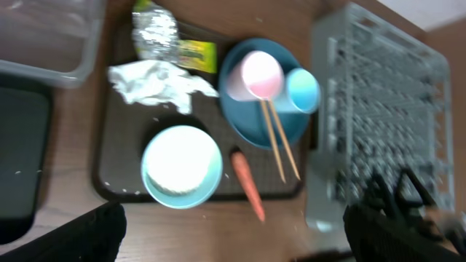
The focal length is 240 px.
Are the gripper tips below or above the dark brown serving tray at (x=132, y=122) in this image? below
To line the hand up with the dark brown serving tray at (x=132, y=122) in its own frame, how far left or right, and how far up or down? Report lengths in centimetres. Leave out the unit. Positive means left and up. [15.6, -7.4]
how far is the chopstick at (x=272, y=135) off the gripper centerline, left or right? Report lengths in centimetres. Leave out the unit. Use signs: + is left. -6.8
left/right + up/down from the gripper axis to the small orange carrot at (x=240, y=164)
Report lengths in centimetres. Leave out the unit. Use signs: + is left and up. [-1.0, -16.3]
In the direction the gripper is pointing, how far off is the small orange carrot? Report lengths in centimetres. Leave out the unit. 27.9
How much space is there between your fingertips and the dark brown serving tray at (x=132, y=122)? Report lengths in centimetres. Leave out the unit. 31.0
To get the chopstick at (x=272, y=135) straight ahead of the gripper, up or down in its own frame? down
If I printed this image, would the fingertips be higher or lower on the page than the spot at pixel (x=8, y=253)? higher
